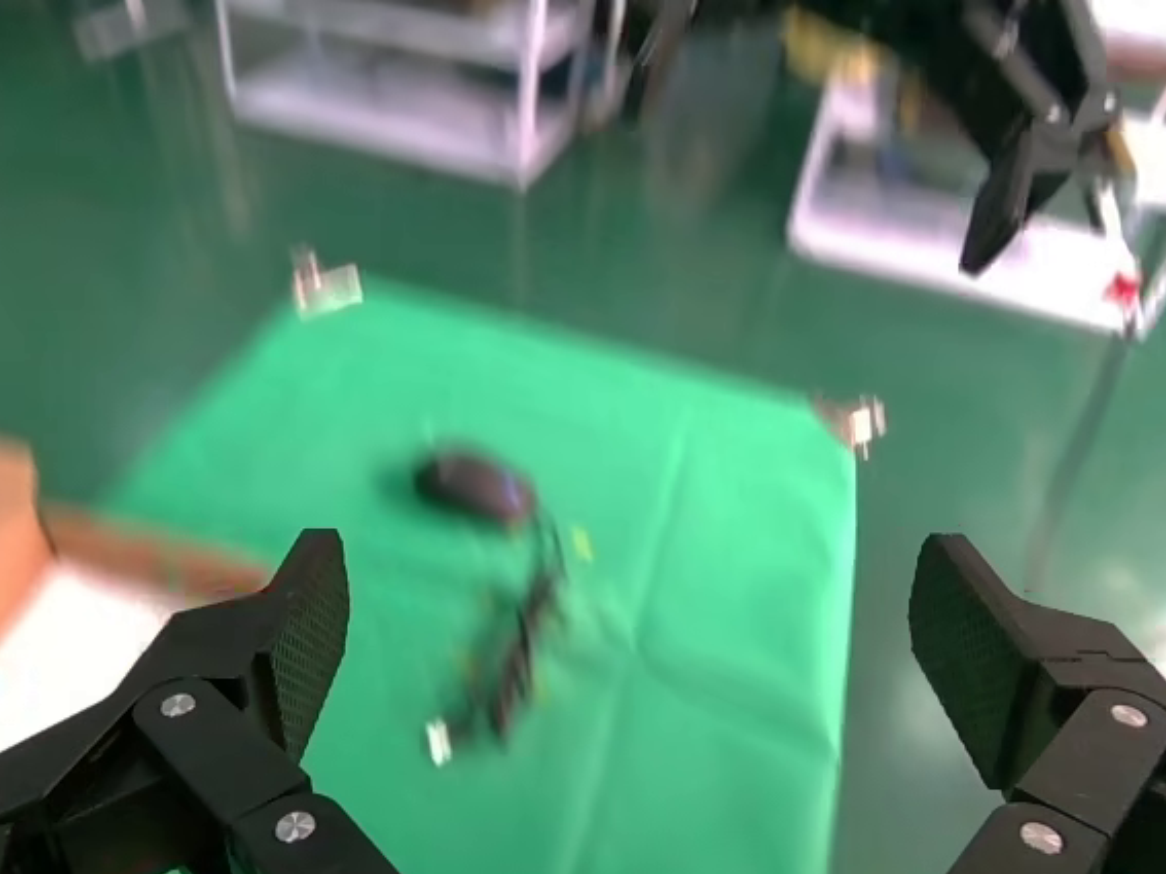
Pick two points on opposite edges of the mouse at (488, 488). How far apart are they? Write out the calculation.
True span ~ 9.6 cm
Opposite edges: (420, 466), (537, 505)
Span in pixels = sqrt((537 - 420)**2 + (505 - 466)**2) = 123 px
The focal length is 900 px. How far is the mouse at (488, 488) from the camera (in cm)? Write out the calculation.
Depth = focal length * true span / span in pixels = 900 * 9.6 / 123 = 70.2 cm
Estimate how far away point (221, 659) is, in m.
0.117
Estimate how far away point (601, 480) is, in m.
0.726
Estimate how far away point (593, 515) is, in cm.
70.0
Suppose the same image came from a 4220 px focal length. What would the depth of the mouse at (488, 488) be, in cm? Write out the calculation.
Depth = focal length * true span / span in pixels = 4220 * 9.6 / 123 = 329.4 cm
